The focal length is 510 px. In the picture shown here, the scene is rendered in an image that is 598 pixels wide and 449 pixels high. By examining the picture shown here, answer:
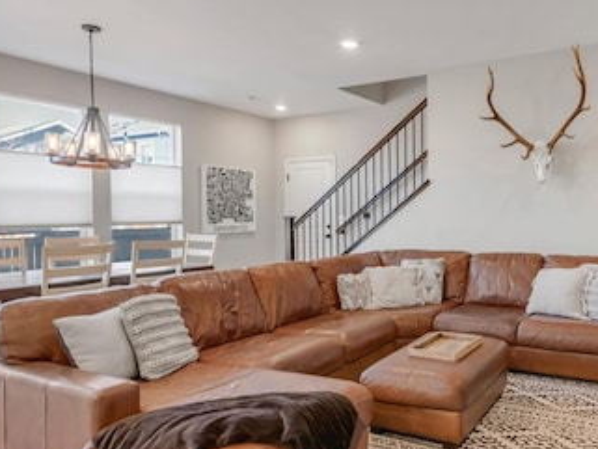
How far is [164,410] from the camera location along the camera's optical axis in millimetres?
2103

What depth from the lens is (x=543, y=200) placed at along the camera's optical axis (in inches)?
177

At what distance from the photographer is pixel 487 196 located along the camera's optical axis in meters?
4.86

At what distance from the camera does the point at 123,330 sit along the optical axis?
2752 mm

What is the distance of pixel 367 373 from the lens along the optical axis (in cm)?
284

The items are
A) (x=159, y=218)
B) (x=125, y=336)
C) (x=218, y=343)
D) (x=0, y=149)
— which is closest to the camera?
(x=125, y=336)

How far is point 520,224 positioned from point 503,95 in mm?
1271

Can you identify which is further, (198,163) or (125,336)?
(198,163)

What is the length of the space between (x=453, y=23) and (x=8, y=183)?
431 cm

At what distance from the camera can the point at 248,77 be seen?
5.68 meters

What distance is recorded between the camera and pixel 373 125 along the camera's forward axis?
6.97m

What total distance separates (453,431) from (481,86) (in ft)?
11.6

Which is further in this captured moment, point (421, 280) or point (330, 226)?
point (330, 226)

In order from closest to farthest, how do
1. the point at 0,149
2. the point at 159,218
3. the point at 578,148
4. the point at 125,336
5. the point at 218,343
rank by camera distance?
the point at 125,336 < the point at 218,343 < the point at 578,148 < the point at 0,149 < the point at 159,218

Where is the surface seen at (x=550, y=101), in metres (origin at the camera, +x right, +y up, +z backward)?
(2.34, 1.15, -4.39)

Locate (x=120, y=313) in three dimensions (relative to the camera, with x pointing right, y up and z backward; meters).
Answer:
(-0.86, -0.45, -2.79)

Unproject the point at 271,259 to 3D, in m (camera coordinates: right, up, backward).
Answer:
(-0.36, -0.53, -8.03)

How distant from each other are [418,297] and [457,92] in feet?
7.24

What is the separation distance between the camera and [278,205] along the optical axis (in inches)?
318

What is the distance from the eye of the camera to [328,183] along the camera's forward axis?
7.45 m

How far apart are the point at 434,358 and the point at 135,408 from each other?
1514mm

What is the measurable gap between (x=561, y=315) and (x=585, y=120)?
1.87 m

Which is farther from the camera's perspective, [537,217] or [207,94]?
[207,94]
